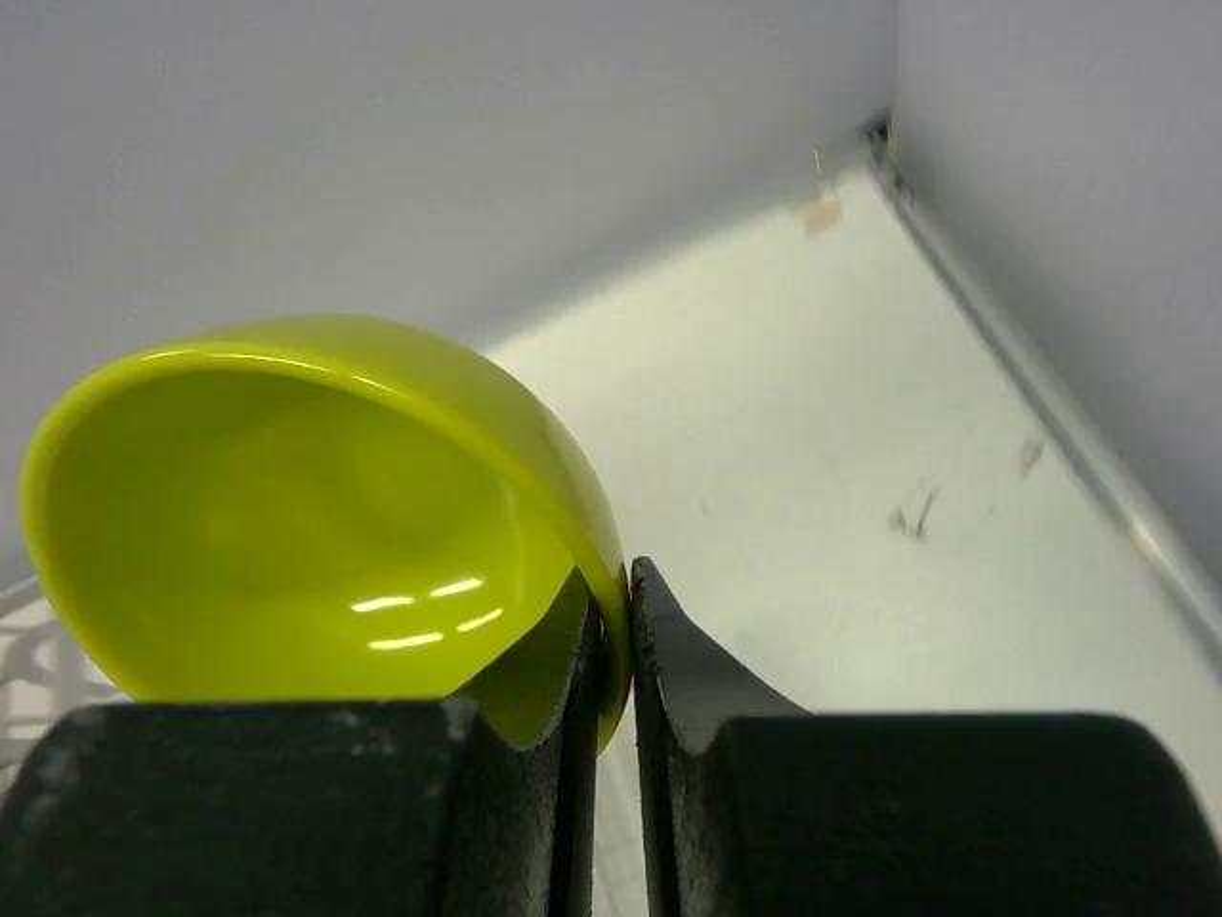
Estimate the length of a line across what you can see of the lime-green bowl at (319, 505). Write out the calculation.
Real size ≈ 9.8 cm
Edge pixels: (24, 485), (617, 544)
Apparent size = √((617 − 24)² + (544 − 485)²) = 596 px
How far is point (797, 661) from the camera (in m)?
0.472
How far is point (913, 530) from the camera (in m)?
0.485
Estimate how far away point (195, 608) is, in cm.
15.9
